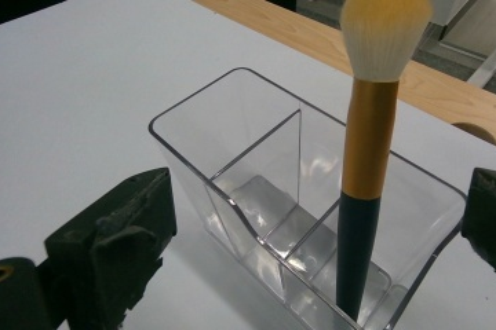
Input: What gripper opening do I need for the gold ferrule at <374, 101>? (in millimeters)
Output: About 16 mm, judging by the image.
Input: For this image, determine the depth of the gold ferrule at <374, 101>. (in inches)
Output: Estimated at 4.1 in.
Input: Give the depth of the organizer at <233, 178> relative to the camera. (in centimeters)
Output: Looks like 13.7 cm.
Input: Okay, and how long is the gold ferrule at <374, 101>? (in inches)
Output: I'd put the gold ferrule at <374, 101> at 1.8 in.
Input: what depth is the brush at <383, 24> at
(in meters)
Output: Depth: 0.088 m.
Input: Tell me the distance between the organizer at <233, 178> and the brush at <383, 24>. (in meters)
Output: It's about 0.087 m.
